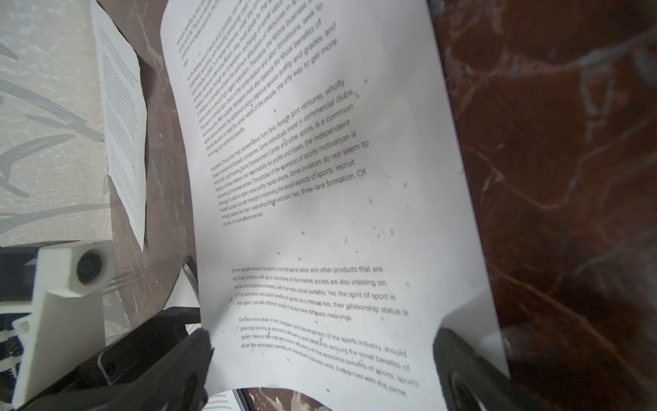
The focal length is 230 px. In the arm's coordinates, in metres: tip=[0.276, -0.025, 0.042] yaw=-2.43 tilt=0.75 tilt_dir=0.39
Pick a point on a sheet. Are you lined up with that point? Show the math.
Sheet: pixel (121, 96)
Going straight down, the gripper lands at: (361, 298)
Gap right in the image ≈ -0.386 m
Gap up in the image ≈ 0.133 m
Image right, in the arm's axes = (cos(yaw), sin(yaw)) = (cos(-2.43), sin(-2.43)) = (-0.757, -0.653)
Image up, in the arm's axes = (-sin(yaw), cos(yaw)) = (0.653, -0.757)
Move = gap right × image right + gap up × image up = -0.386 × (-0.757, -0.653) + 0.133 × (0.653, -0.757) = (0.379, 0.151) m
Goal = tip + move = (0.276, -0.025) + (0.379, 0.151) = (0.655, 0.126) m
Distance to move = √(0.379² + 0.151²) = 0.408 m
Lined up (within 0.02 m)? 0.408 ≥ 0.02, so no
